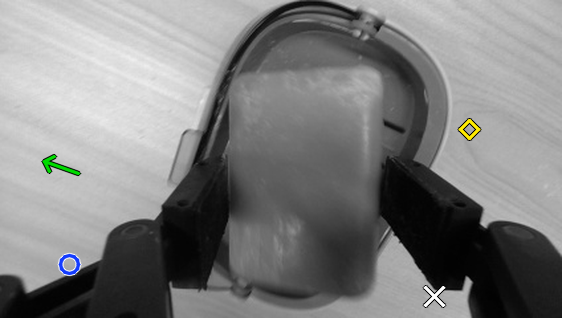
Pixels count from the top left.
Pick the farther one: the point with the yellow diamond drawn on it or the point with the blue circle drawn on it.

The point with the blue circle drawn on it

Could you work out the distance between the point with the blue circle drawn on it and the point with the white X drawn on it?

9.7 inches

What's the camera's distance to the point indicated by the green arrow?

6.5 inches

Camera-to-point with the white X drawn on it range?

7.8 inches

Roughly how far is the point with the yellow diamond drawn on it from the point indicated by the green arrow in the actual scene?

9.5 inches

